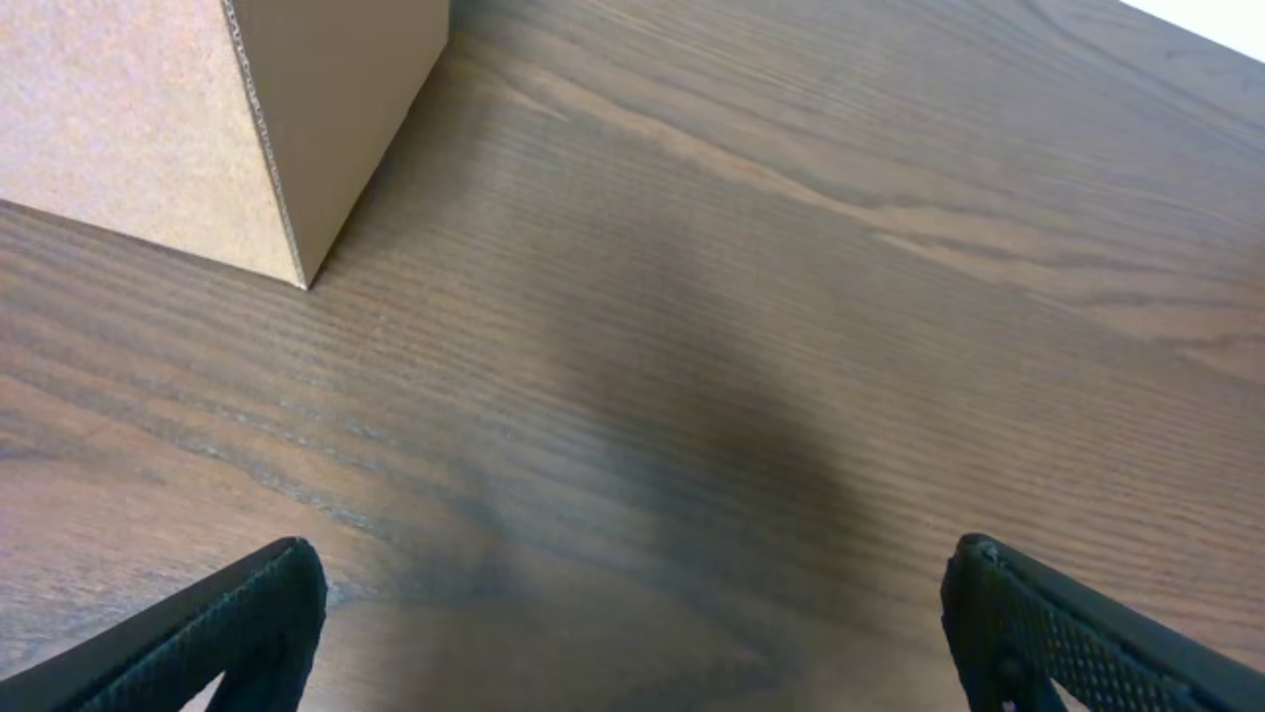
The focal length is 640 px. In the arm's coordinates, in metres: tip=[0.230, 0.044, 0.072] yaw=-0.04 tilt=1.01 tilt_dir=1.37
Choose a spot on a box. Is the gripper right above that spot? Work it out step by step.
Box: at (204, 111)
Where the gripper would land: (545, 658)
Error right in the image: about -0.094 m
Error up in the image: about 0.098 m
Image right, in the arm's axes = (cos(yaw), sin(yaw)) = (cos(-0.04), sin(-0.04)) = (0.999, -0.040)
Image up, in the arm's axes = (-sin(yaw), cos(yaw)) = (0.040, 0.999)
Move = error right * image right + error up * image up = -0.094 * (0.999, -0.040) + 0.098 * (0.040, 0.999) = (-0.090, 0.102) m
New position = tip + move = (0.230, 0.044) + (-0.090, 0.102) = (0.140, 0.146) m
Length of the move = sqrt((-0.090)^2 + 0.102^2) = 0.136 m
Lined up (within 0.02 m)? 0.136 >= 0.02, so no
